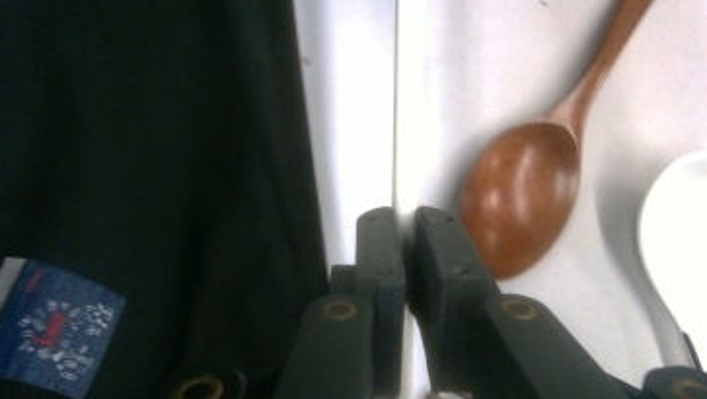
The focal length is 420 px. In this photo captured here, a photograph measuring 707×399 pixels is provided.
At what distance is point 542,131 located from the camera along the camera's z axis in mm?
153

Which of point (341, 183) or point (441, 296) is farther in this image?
point (341, 183)

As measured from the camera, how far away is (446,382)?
0.074m

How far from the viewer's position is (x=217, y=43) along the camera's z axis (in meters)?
0.187

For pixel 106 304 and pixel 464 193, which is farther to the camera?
pixel 106 304

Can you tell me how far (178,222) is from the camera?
18.8cm

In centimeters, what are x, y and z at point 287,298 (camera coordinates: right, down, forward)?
(-3.2, 4.8, 20.4)

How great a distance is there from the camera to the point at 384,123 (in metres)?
0.164

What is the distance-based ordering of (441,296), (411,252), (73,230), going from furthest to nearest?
(73,230), (411,252), (441,296)

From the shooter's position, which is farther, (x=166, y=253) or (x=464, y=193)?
(x=166, y=253)

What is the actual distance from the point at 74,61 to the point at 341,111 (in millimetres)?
112

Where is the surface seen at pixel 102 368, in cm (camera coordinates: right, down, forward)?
(-10.8, 7.3, 18.3)

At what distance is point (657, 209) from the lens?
0.498ft

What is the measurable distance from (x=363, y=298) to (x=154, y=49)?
0.532 feet

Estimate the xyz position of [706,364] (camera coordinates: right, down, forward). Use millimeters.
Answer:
(132, 62, 151)

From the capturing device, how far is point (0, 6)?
0.167 meters

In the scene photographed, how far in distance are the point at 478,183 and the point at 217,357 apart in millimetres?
146

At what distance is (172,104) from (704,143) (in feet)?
0.742

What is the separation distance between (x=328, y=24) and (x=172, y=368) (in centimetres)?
16.7

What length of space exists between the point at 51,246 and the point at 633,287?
0.239 meters

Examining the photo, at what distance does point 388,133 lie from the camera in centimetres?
16.4

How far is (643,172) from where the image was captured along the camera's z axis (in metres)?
0.170

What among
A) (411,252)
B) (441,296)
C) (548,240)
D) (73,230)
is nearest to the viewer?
(441,296)
